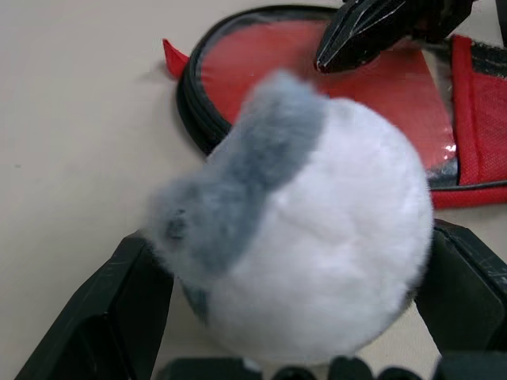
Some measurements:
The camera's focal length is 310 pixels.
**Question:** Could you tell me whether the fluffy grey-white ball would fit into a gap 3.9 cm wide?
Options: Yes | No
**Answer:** No

